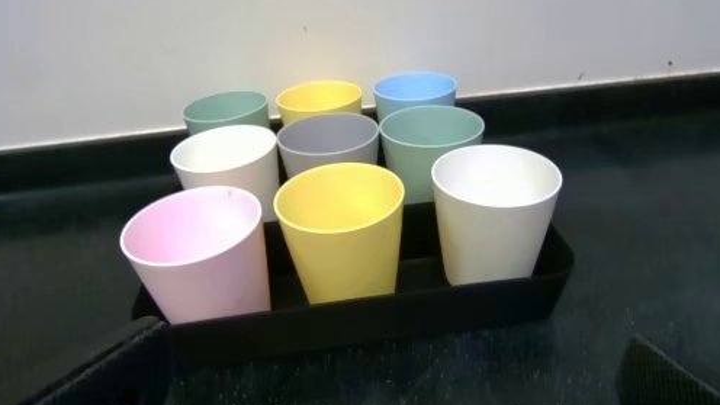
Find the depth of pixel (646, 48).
Pixel (646, 48) sits about 0.494 meters away.
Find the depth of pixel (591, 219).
Pixel (591, 219) sits about 0.382 meters away.
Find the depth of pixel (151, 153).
Pixel (151, 153) sits about 0.505 meters away.
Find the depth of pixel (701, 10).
Pixel (701, 10) sits about 0.475 meters away.
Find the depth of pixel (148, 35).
Pixel (148, 35) sits about 0.464 meters away.
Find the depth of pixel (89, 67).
Pixel (89, 67) sits about 0.475 meters away.
